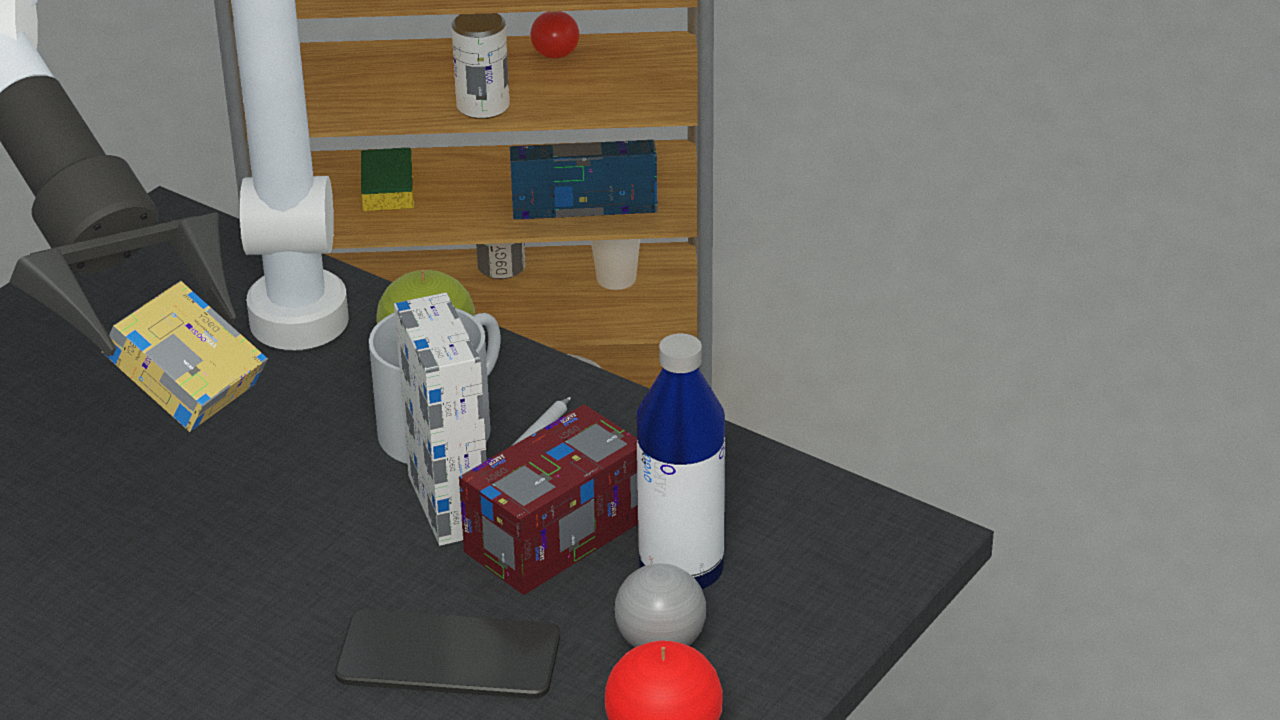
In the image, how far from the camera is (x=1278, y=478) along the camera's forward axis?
11.141 feet

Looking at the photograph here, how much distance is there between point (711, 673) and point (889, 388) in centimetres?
182.5

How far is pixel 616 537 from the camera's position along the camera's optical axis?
1983 mm

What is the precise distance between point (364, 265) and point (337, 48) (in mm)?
331

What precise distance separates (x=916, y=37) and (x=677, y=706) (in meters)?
2.755

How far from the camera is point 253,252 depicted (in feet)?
7.028

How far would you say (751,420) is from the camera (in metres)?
3.510

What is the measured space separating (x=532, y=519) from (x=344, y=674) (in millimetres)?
178

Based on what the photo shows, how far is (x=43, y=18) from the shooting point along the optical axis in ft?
14.577

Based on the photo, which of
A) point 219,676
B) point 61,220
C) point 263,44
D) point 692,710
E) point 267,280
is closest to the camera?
point 61,220

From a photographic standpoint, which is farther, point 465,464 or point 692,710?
point 465,464

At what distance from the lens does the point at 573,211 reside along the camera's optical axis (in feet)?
10.828

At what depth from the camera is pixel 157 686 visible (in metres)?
1.858

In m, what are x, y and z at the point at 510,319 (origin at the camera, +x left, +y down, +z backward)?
(0.172, -0.054, -3.410)

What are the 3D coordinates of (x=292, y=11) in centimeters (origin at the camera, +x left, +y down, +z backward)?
(27.4, -27.4, -202.6)

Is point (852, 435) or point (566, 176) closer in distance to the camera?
point (566, 176)

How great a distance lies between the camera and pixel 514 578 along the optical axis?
1.930 metres

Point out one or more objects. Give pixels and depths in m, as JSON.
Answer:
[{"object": "bottle", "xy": [681, 466], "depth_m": 1.859}]
